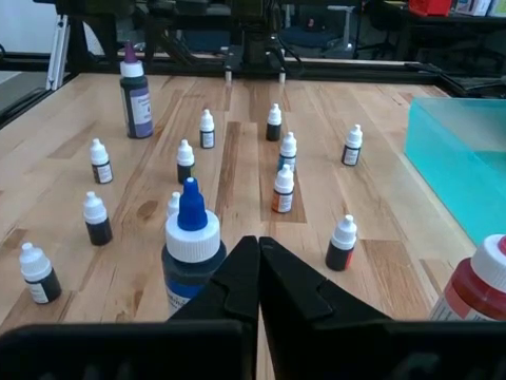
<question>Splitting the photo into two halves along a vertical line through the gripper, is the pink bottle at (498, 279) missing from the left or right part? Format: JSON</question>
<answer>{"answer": "left"}</answer>
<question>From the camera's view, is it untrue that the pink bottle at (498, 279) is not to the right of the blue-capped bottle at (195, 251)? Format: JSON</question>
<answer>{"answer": "yes"}</answer>
